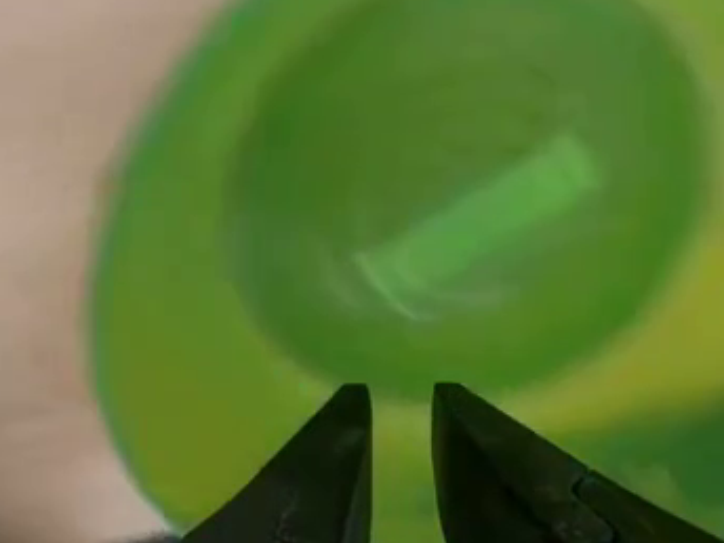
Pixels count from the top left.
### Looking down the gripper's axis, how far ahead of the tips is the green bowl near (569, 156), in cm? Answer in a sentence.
The remaining forward travel before the fingers are even with the green bowl near (569, 156) is 3.2 cm.

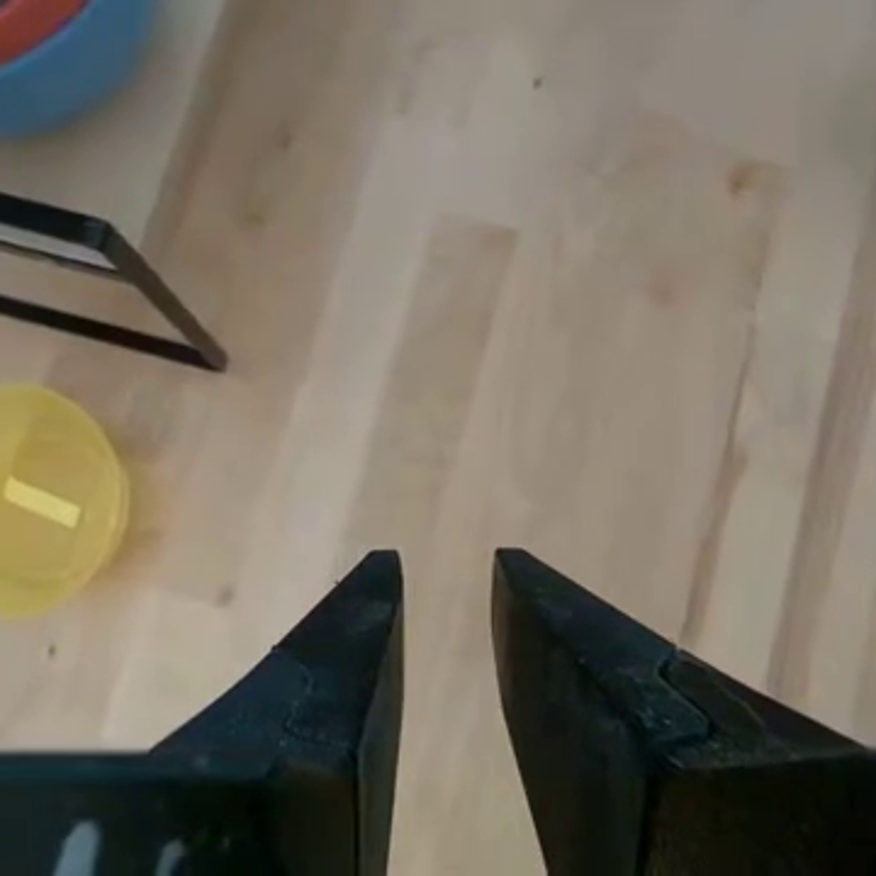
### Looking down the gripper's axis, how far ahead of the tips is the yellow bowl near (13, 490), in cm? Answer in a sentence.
The remaining forward travel before the fingers are even with the yellow bowl near (13, 490) is 30.6 cm.

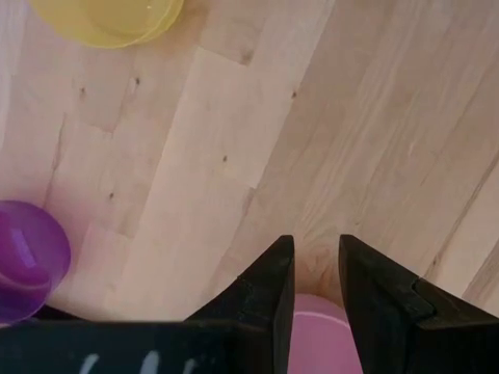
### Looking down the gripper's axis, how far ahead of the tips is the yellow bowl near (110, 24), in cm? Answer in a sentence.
The remaining forward travel before the fingers are even with the yellow bowl near (110, 24) is 21.4 cm.

